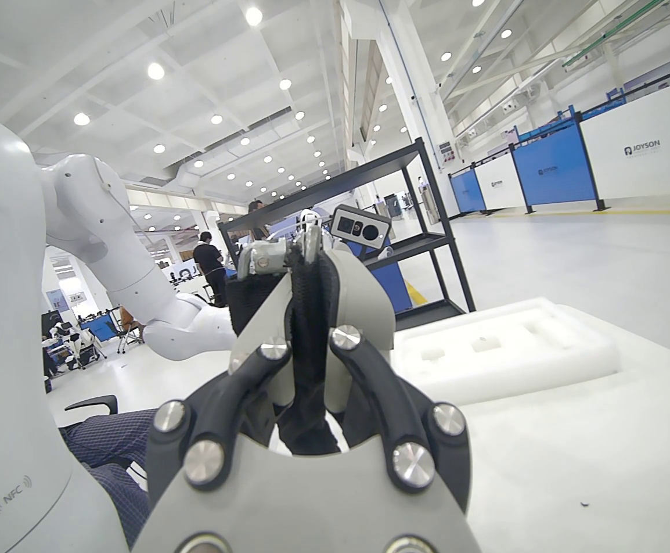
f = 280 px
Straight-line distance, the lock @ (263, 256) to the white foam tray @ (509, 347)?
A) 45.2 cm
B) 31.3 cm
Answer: A
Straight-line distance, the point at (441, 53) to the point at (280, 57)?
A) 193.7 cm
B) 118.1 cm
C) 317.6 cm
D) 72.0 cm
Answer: C
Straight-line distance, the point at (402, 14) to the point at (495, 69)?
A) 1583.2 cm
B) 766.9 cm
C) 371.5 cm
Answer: C
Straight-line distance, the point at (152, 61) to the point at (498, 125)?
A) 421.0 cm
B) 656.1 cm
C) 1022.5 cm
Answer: B
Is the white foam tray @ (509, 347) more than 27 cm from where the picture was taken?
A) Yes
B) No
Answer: A
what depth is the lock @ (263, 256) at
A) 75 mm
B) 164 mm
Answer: B
